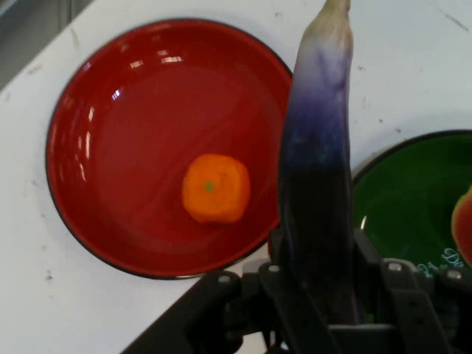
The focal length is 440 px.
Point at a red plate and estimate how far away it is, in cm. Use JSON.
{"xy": [111, 147], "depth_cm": 44.3}
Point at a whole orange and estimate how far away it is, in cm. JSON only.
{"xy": [215, 188], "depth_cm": 37.5}
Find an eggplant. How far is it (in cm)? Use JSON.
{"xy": [317, 185], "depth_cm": 15.0}
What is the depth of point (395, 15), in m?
0.434
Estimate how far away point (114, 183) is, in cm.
43.6
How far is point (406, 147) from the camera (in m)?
0.378
